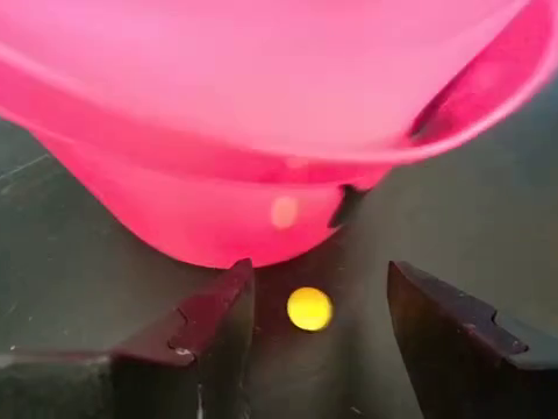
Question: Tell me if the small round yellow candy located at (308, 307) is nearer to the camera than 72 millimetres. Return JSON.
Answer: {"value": false}

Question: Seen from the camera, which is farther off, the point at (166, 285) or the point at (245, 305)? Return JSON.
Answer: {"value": "point at (166, 285)"}

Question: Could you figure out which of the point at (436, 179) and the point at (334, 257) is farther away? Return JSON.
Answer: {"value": "point at (436, 179)"}

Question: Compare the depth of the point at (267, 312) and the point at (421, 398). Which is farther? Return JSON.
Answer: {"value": "point at (267, 312)"}

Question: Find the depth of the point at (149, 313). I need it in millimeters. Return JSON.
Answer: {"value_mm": 123}

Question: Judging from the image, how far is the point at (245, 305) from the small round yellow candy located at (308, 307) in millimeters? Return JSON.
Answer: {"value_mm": 44}

